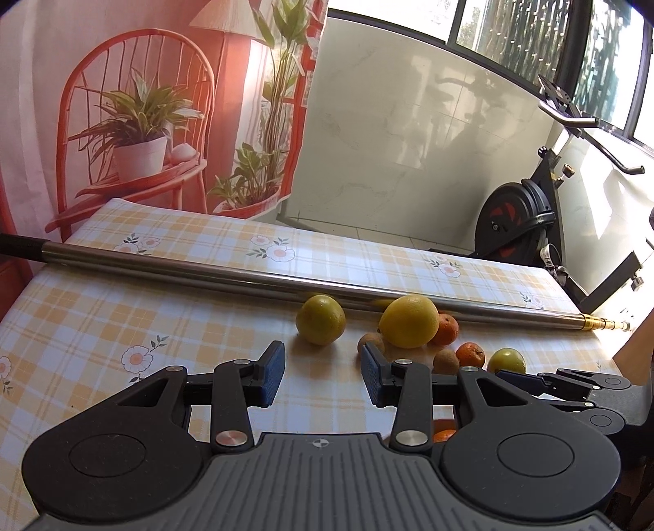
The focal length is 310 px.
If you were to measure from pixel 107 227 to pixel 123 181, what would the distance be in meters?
0.223

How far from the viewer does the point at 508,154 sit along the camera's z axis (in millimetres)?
1286

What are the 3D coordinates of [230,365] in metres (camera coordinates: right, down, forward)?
(-0.031, 0.031, 0.099)

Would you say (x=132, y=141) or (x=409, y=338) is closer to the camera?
(x=409, y=338)

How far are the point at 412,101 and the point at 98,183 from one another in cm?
124.3

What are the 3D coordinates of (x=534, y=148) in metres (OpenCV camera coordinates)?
(1.139, -0.689, 1.235)

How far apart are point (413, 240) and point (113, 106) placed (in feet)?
4.797

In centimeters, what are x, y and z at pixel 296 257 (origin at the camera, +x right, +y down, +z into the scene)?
(-3.3, -2.7, 41.3)

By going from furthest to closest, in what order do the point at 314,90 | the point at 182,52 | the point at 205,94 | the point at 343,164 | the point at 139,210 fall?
the point at 343,164, the point at 314,90, the point at 205,94, the point at 182,52, the point at 139,210

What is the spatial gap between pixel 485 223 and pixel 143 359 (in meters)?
1.479

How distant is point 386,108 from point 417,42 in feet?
1.190

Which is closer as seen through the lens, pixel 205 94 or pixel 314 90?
pixel 205 94

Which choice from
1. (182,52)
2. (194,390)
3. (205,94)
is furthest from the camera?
(205,94)

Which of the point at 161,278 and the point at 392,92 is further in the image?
the point at 392,92

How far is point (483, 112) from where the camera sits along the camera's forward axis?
1.171m

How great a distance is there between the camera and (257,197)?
103.5cm

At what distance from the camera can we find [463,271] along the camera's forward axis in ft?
1.567

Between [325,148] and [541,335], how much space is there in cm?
115.9

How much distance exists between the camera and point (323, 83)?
1095 millimetres

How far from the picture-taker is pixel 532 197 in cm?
101.4

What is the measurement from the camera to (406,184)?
4.603ft

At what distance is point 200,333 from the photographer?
0.278m

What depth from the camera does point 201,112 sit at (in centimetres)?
63.3
